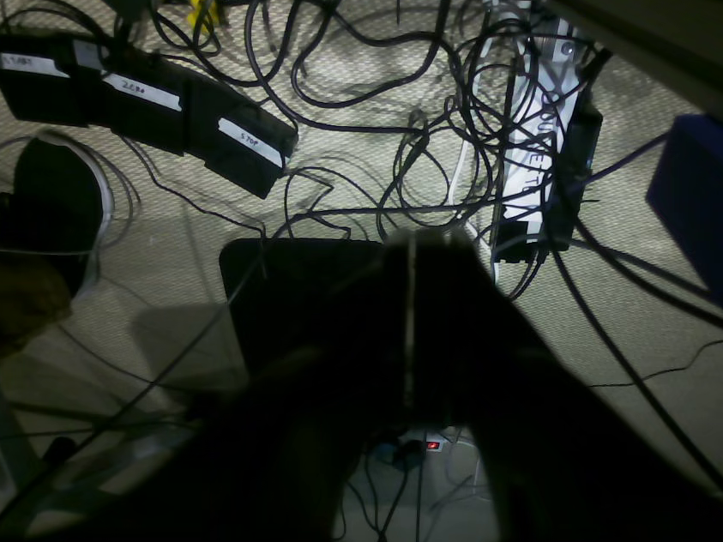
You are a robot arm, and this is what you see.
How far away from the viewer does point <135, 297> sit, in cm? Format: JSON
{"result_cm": 87.3}
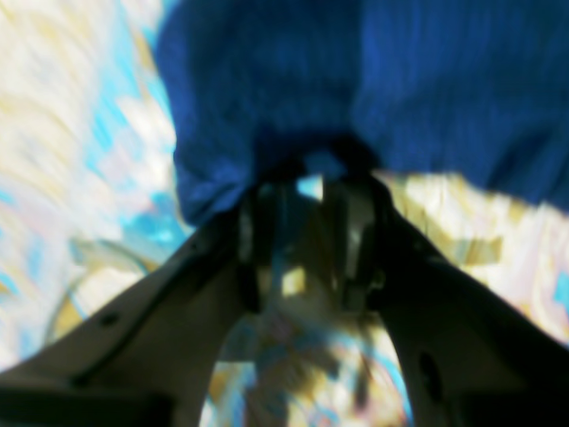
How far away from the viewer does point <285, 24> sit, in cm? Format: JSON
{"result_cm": 10.7}
